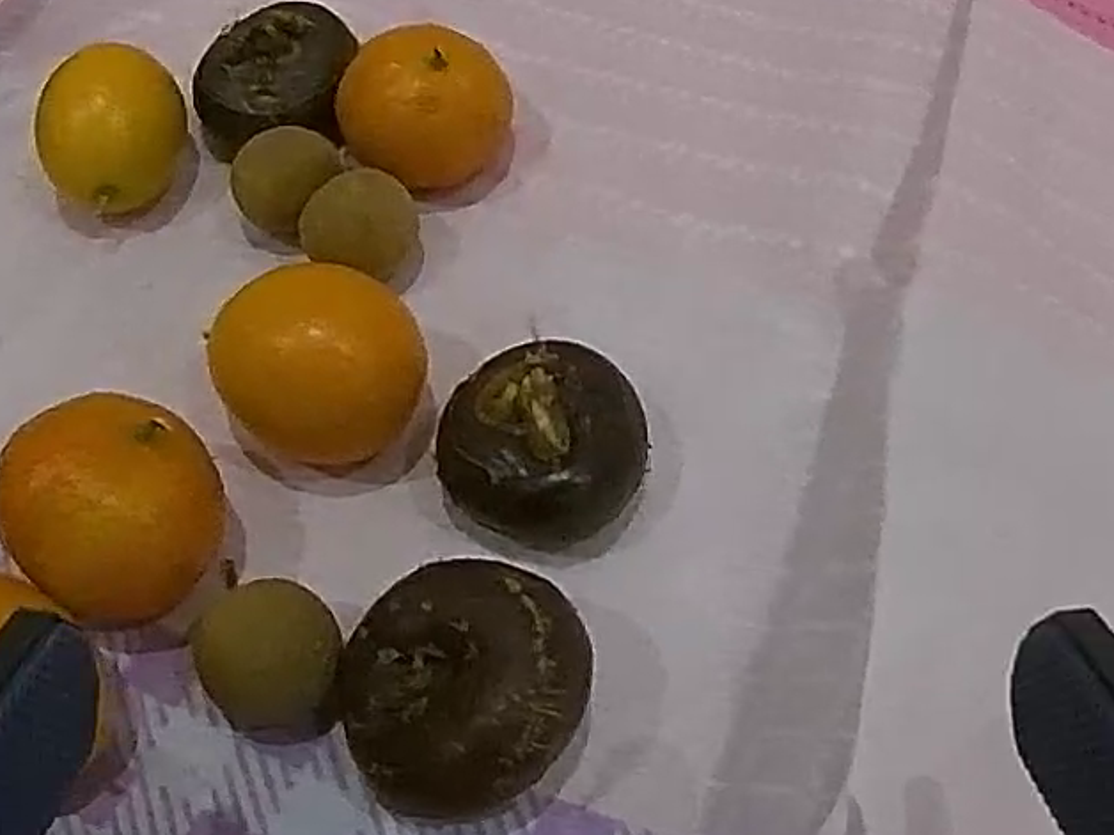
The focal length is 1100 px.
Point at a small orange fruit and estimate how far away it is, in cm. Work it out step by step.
Position in the image: (311, 344)
Edge pixels: (218, 312), (413, 410)
Apparent size = √((413 − 218)² + (410 − 312)²) = 218 px
Actual size ≈ 4.0 cm
Distance from the camera = focal length × actual size / apparent size = 1100 × 4.0 / 218 = 20.2 cm
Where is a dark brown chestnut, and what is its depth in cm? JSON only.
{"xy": [469, 672], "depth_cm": 15.2}
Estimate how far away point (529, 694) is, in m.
0.15
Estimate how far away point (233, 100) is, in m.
0.24
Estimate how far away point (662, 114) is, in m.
0.27
